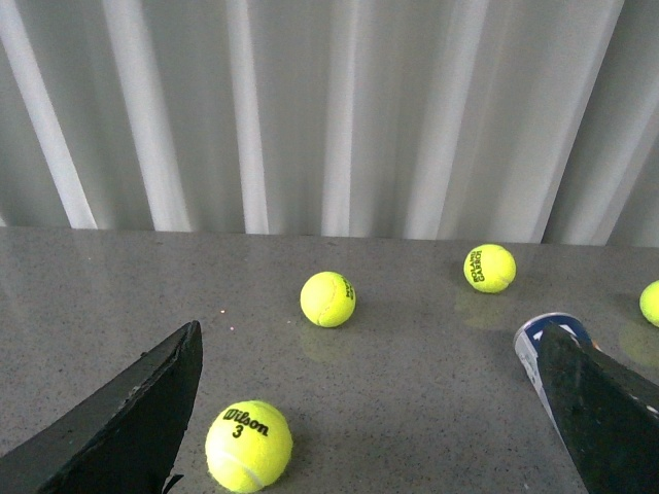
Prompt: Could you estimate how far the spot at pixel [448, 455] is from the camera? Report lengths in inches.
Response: Its depth is about 14.7 in.

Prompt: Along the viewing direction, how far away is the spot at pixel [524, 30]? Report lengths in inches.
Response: 22.0 in.

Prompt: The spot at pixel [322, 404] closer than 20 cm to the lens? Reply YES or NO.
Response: NO

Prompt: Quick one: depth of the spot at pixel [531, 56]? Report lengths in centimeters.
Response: 57.9 cm from the camera.

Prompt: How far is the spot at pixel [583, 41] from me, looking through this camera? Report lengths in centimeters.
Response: I'd estimate 55.0 cm.

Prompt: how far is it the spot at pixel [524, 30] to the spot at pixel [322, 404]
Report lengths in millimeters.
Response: It comes to 555 mm.

